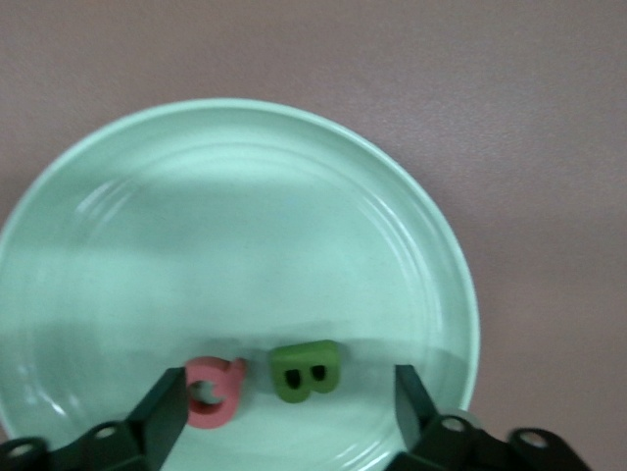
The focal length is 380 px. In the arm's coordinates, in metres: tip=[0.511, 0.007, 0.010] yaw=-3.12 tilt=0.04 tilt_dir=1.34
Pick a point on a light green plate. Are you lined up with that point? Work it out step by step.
Light green plate: pixel (229, 230)
Going straight down, the gripper lands at: (291, 370)
Error right in the picture ≈ -0.026 m
Error up in the picture ≈ 0.063 m
Picture right, in the arm's axes = (cos(yaw), sin(yaw)) = (cos(-3.12), sin(-3.12)) = (-1.000, -0.022)
Picture up, in the arm's axes = (-sin(yaw), cos(yaw)) = (0.022, -1.000)
Move = error right * picture right + error up * picture up = -0.026 * (-1.000, -0.022) + 0.063 * (0.022, -1.000) = (0.027, -0.062) m
New position = tip + move = (0.511, 0.007) + (0.027, -0.062) = (0.538, -0.055) m
Length of the move = sqrt(0.027^2 + (-0.062)^2) = 0.068 m
Lined up (within 0.02 m)? 0.068 >= 0.02, so no
